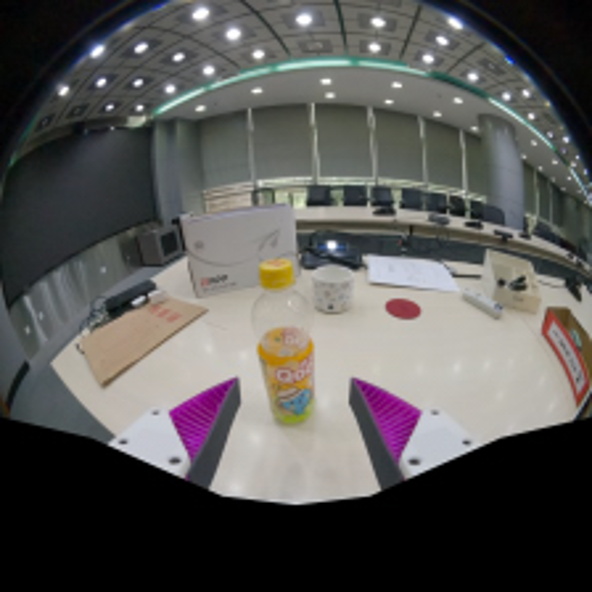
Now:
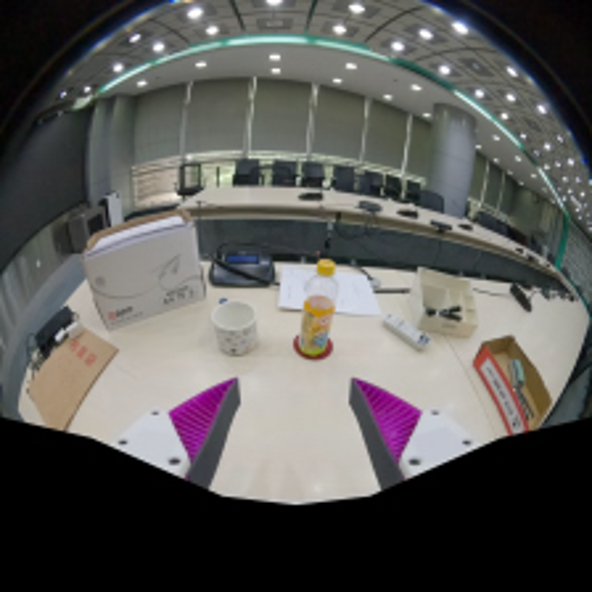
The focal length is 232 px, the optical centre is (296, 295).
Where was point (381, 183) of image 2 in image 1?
[446, 204]
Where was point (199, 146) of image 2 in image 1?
[269, 172]
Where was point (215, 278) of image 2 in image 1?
[307, 263]
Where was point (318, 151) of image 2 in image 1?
[384, 175]
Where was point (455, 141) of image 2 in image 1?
[504, 152]
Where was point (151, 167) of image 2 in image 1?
[224, 192]
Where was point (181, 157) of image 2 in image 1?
[252, 183]
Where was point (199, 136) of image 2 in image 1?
[268, 162]
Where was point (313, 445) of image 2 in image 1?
[410, 385]
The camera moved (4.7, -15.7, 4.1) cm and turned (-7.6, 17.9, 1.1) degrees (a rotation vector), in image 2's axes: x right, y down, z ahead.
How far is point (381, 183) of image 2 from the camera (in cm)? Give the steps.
Same point in image 1: (446, 204)
Lens distortion: too large to triangulate
Depth by eye ≈ 480.7 cm
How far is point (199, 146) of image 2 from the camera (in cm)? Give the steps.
Same point in image 1: (269, 172)
Lens distortion: too large to triangulate
Depth by eye ≈ 377.8 cm
